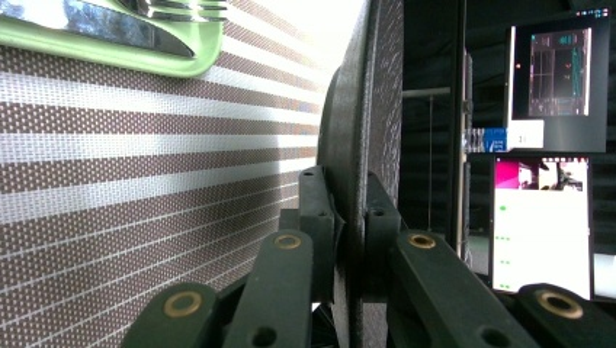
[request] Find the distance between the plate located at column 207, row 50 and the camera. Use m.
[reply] 0.19 meters.
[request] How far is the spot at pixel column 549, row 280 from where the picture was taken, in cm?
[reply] 135 centimeters.
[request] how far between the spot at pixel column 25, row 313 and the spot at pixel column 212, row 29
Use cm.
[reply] 16 centimeters.
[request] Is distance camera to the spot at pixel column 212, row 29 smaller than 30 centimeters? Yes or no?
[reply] Yes.
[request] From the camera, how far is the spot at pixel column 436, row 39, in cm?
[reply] 165 centimeters.
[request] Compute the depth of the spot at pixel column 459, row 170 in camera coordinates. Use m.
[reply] 1.10 meters.
